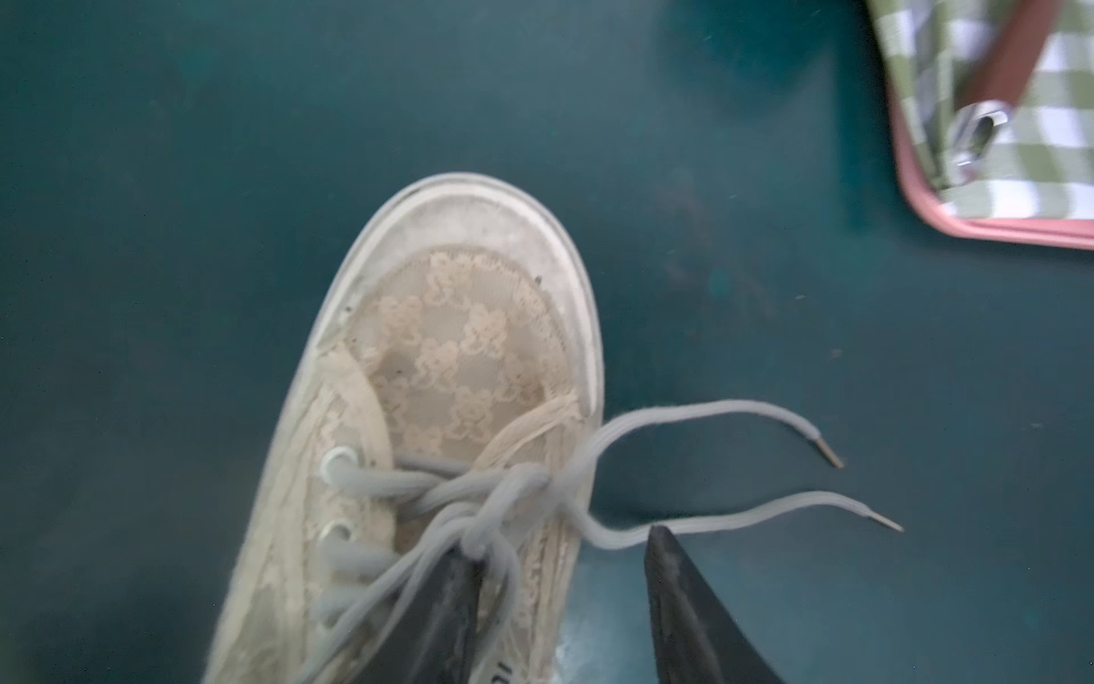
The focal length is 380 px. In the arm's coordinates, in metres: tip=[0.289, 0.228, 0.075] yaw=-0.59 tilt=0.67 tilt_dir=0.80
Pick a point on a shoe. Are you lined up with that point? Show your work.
Shoe: at (462, 344)
Where the gripper would land if lowered straight down: (558, 533)
Gap right in the image: about -0.033 m
Gap up in the image: about 0.057 m
Image right, in the arm's axes = (cos(yaw), sin(yaw)) = (cos(-0.59), sin(-0.59)) = (0.831, -0.556)
Image up, in the arm's axes = (-sin(yaw), cos(yaw)) = (0.556, 0.831)
Move = gap right * image right + gap up * image up = -0.033 * (0.831, -0.556) + 0.057 * (0.556, 0.831) = (0.004, 0.066) m
New position = tip + move = (0.289, 0.228) + (0.004, 0.066) = (0.293, 0.294) m
Length of the move = sqrt(0.004^2 + 0.066^2) = 0.066 m
Lined up (within 0.02 m)? 0.066 >= 0.02, so no
